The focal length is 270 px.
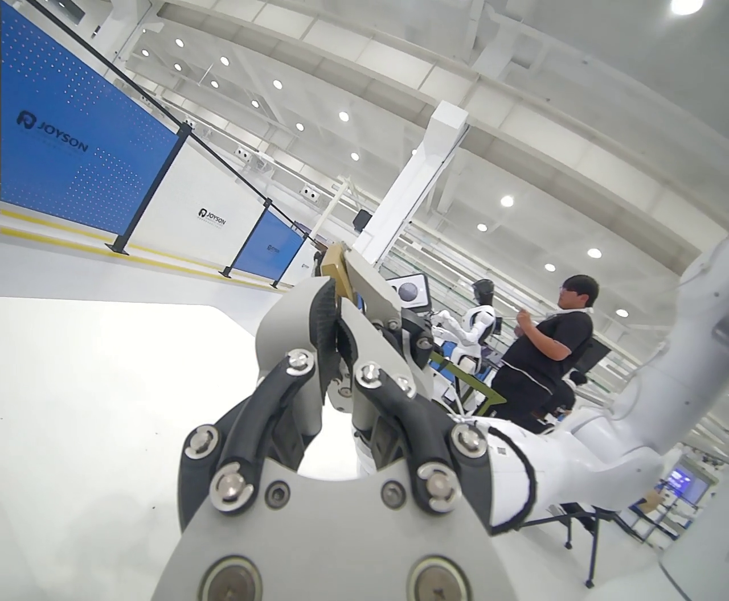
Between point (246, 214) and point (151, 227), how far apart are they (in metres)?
1.147

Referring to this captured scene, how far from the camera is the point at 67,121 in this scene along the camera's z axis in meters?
1.424

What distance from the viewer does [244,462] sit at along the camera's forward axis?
0.066 m

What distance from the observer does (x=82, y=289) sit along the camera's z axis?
1.418m

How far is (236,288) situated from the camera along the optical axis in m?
3.355

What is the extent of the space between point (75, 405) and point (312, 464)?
0.967 ft

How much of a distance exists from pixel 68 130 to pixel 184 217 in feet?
3.778

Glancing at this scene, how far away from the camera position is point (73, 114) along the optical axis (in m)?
1.429

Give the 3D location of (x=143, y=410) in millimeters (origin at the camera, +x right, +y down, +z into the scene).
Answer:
(-233, 123, 304)

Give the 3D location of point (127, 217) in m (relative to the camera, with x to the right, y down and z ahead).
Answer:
(-1.739, -0.692, 2.101)

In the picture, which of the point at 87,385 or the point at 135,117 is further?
the point at 135,117

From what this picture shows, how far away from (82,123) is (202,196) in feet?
3.693

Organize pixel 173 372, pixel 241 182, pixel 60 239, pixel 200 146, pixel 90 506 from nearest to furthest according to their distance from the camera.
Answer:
pixel 90 506 → pixel 173 372 → pixel 60 239 → pixel 200 146 → pixel 241 182

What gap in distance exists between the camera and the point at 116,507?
20.1cm

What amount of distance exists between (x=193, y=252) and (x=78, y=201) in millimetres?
1236

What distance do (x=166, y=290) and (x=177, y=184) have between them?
968 millimetres

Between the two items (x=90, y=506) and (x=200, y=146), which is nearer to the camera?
(x=90, y=506)

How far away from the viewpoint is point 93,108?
1.504 metres

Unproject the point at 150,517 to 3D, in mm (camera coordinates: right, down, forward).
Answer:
(-163, 178, 212)

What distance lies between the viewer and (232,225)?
320.4 centimetres

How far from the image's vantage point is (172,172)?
2.219m

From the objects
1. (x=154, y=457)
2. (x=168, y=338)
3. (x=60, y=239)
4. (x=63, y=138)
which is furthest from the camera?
(x=60, y=239)

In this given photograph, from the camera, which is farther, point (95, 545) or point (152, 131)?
point (152, 131)
